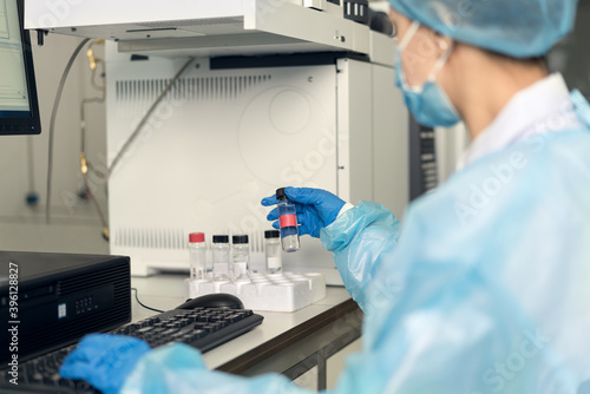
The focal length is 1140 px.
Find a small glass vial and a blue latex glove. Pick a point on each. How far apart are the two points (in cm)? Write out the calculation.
Small glass vial: pixel (288, 222), depth ≈ 139.6 cm
Blue latex glove: pixel (308, 209), depth ≈ 143.9 cm
Gap in the image plane ≈ 3.0 cm
Depth gap = 143.9 - 139.6 = 4.3 cm
Total distance = √(gap in the image plane² + depth gap²) = √(3.0² + 4.3²) = 5.2 cm
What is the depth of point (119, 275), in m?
1.277
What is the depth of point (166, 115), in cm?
158.3
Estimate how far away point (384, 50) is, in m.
1.627
